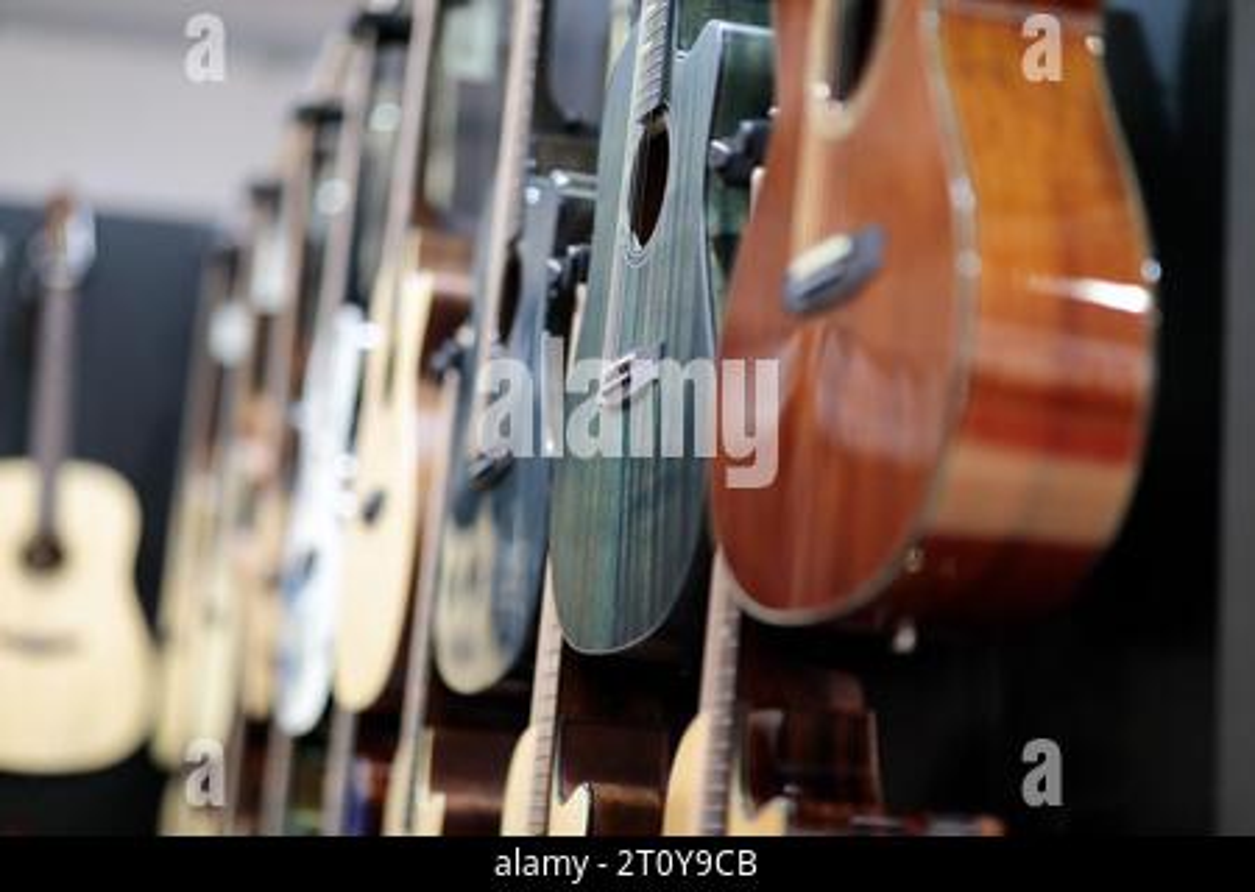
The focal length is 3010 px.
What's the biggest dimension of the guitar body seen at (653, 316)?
0.52 meters

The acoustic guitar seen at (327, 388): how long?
0.95 meters

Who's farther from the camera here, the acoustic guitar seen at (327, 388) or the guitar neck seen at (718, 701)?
The acoustic guitar

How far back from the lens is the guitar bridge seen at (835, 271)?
2.09 meters

